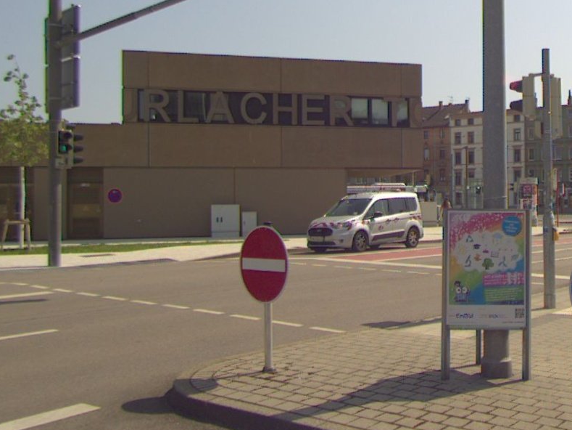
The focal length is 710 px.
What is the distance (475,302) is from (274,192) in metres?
26.9

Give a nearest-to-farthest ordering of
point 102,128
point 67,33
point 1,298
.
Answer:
1. point 1,298
2. point 67,33
3. point 102,128

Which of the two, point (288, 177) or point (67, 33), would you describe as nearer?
point (67, 33)

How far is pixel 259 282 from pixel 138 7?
1147 centimetres

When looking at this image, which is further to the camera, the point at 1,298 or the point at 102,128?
the point at 102,128

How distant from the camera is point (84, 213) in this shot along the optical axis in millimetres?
31586

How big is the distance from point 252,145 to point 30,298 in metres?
21.2

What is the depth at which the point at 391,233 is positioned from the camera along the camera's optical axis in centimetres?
2278

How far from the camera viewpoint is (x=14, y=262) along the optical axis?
18.5 m

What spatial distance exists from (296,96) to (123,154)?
7.49 metres

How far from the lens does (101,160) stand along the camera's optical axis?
3149 centimetres

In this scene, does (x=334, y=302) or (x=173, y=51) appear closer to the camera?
(x=334, y=302)

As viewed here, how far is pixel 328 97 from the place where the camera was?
106ft

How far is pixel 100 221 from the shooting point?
3178 cm

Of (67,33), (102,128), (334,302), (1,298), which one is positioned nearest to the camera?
(334,302)

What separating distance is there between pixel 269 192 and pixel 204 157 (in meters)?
3.05

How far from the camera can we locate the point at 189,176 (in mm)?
31710

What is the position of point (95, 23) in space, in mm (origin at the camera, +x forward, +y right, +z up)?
(17192, -4158, 4149)

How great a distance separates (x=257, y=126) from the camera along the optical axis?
31.9 m

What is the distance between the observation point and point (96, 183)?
31.6 m

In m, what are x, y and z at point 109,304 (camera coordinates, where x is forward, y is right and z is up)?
(10.43, -2.29, -1.15)

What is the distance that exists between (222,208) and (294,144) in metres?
4.09

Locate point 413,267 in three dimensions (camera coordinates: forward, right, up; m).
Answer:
(14.77, 2.66, -1.06)
